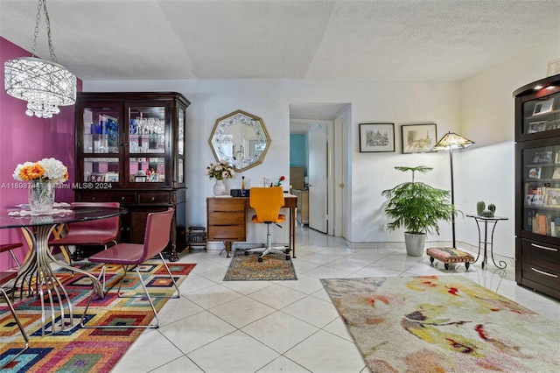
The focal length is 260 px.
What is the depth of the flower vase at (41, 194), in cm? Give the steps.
Endpoints: (40, 178), (40, 213)
True size ≈ 26.8 cm
Size in the image = 213 − 178 = 35 px
Depth = focal length × true size / size in the image = 260 × 26.8 / 35 = 199.1 cm
